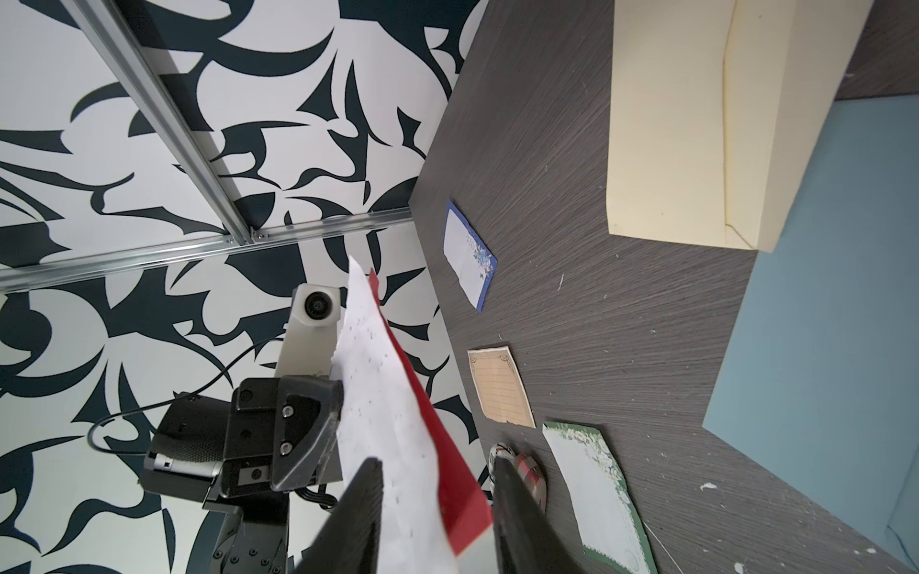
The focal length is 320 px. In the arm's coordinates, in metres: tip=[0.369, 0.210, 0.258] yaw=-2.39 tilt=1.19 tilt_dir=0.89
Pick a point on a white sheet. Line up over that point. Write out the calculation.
White sheet: at (382, 398)
Going straight down, the gripper lands at: (867, 294)
Gap right in the picture ≈ -0.045 m
Gap up in the picture ≈ -0.016 m
Picture right, in the arm's axes = (cos(yaw), sin(yaw)) = (cos(-2.39), sin(-2.39)) = (-0.731, -0.683)
Picture up, in the arm's axes = (-sin(yaw), cos(yaw)) = (0.683, -0.731)
Move = gap right × picture right + gap up × picture up = -0.045 × (-0.731, -0.683) + (-0.016) × (0.683, -0.731) = (0.022, 0.042) m
Target = tip + move = (0.369, 0.210) + (0.022, 0.042) = (0.391, 0.252) m
Length of the move = √(0.022² + 0.042²) = 0.047 m
Already lined up (within 0.02 m)? 0.047 ≥ 0.02, so no
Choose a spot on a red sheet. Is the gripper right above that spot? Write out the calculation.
Red sheet: at (422, 422)
Going straight down, the gripper lands at: (867, 294)
Gap right in the picture ≈ -0.020 m
Gap up in the picture ≈ -0.003 m
Picture right, in the arm's axes = (cos(yaw), sin(yaw)) = (cos(-2.39), sin(-2.39)) = (-0.731, -0.683)
Picture up, in the arm's axes = (-sin(yaw), cos(yaw)) = (0.683, -0.731)
Move = gap right × picture right + gap up × picture up = -0.020 × (-0.731, -0.683) + (-0.003) × (0.683, -0.731) = (0.013, 0.016) m
Target = tip + move = (0.369, 0.210) + (0.013, 0.016) = (0.382, 0.226) m
Length of the move = √(0.013² + 0.016²) = 0.021 m
Lined up (within 0.02 m)? 0.021 ≥ 0.02, so no
